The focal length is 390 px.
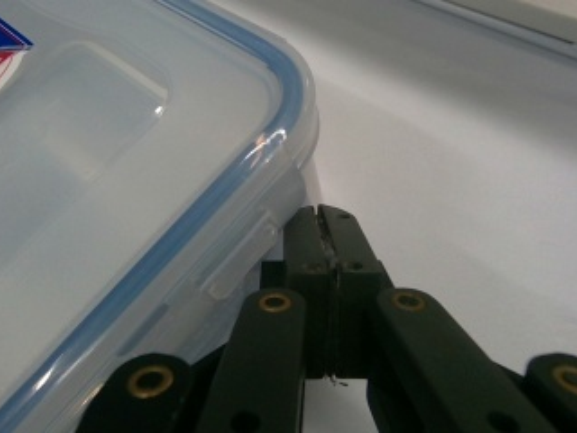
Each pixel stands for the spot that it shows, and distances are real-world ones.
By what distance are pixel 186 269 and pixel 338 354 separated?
4.2 cm

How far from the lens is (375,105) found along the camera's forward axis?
16.7 cm

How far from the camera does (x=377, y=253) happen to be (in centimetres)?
13.9

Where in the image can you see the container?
[82,181]

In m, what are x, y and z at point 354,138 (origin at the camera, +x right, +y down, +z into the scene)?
(0.027, -0.032, 0.162)

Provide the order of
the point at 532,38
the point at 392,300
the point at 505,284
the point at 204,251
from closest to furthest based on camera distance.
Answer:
the point at 392,300 < the point at 204,251 < the point at 505,284 < the point at 532,38

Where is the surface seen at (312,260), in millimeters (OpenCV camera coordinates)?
(5, 9, 82)

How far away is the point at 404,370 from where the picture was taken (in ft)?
0.192

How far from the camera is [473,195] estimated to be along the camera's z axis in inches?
5.61

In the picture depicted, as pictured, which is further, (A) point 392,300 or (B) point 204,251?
(B) point 204,251

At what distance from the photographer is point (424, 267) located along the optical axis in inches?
5.30

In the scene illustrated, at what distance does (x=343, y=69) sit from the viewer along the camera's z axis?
0.179 metres

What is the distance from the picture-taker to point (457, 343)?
2.36 inches

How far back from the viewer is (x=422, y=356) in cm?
5.7

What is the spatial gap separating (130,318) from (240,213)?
3.7 centimetres

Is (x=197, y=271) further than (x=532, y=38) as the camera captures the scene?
No

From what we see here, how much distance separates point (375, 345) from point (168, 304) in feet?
0.168

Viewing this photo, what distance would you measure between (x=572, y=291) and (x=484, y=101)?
0.079 meters
